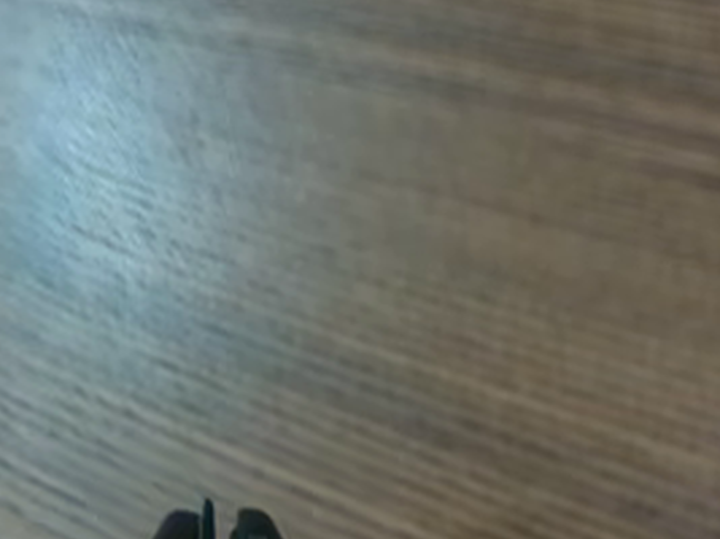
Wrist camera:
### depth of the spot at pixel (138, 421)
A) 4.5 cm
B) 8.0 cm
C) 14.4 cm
C

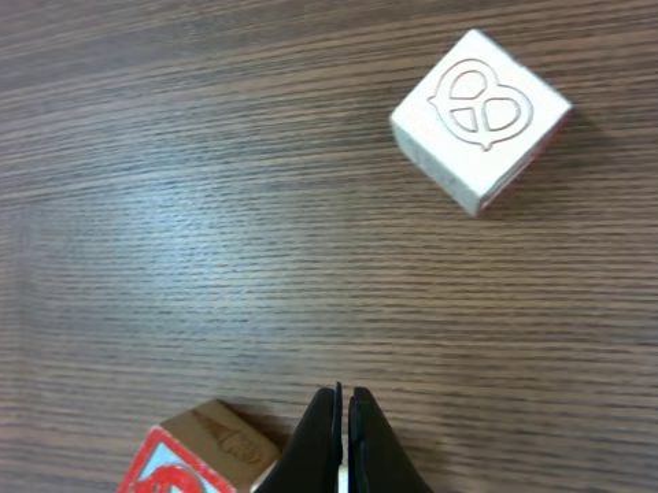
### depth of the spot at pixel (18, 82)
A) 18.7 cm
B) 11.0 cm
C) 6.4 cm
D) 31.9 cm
A

